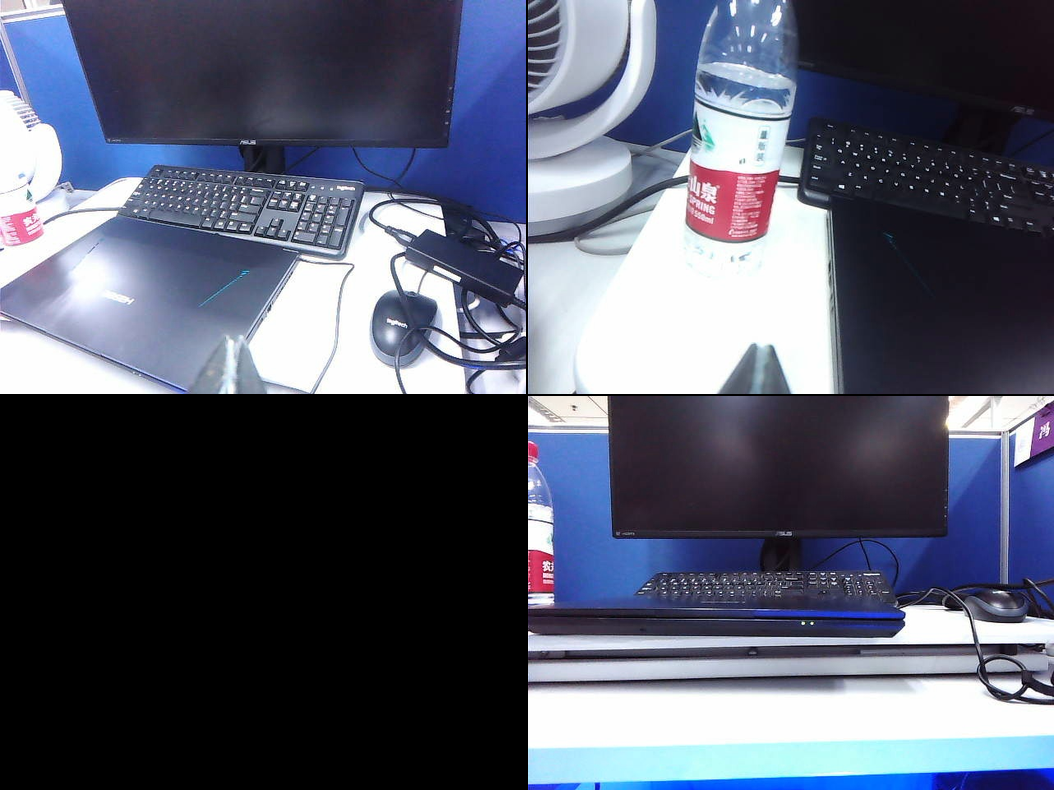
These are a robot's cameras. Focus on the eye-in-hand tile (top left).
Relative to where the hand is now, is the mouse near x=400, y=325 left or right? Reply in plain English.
That's right.

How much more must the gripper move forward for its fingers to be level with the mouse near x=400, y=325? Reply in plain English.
7.6 inches or so.

